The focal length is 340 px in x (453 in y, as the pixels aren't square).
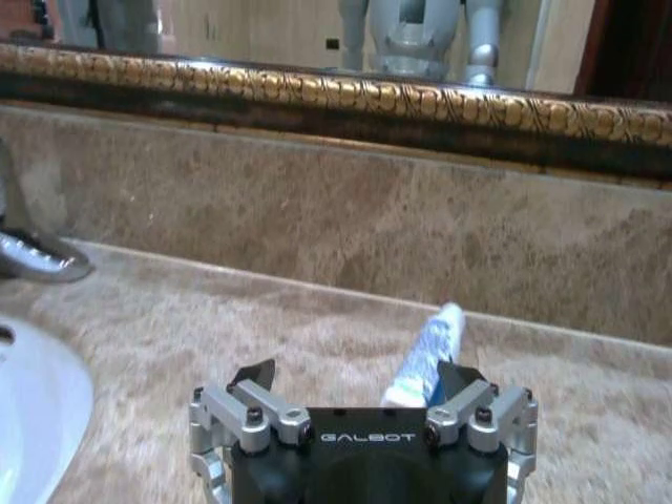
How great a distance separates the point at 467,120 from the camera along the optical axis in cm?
32.6

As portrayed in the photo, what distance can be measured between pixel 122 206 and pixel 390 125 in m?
0.333

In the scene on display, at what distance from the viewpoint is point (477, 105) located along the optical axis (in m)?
0.319

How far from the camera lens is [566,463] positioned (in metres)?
0.240

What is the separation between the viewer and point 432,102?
32.5 cm

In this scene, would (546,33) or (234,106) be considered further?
(546,33)

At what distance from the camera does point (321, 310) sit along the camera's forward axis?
36.7 cm

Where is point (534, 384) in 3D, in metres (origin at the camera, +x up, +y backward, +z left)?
(-0.083, -0.299, -0.172)

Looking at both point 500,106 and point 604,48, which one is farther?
point 604,48

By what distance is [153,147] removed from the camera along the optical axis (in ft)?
1.304

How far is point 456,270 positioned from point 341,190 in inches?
5.53

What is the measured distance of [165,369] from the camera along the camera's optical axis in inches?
11.09

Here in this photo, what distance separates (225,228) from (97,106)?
181mm

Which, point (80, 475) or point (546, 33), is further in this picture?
point (546, 33)

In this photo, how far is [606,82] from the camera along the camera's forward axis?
1259 millimetres

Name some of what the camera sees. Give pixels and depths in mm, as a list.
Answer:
- white tube (425, 352): 265 mm

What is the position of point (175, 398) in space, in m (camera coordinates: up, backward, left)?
(-0.079, -0.259, 0.123)

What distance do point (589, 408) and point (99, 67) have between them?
541 mm
